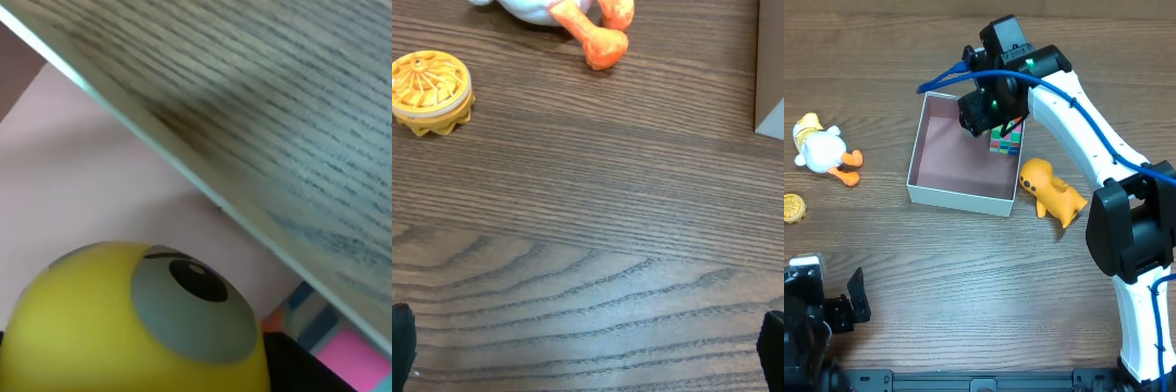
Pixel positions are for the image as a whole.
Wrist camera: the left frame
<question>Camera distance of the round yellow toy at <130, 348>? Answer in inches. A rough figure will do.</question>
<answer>3 inches.</answer>
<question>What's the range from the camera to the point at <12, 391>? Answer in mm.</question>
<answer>70 millimetres.</answer>
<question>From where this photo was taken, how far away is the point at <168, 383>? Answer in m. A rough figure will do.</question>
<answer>0.07 metres.</answer>
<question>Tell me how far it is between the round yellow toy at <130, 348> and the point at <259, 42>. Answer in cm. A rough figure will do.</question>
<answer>13 centimetres.</answer>
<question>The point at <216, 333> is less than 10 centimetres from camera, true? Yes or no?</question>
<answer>Yes.</answer>
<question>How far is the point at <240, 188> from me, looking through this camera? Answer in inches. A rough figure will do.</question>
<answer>7 inches.</answer>
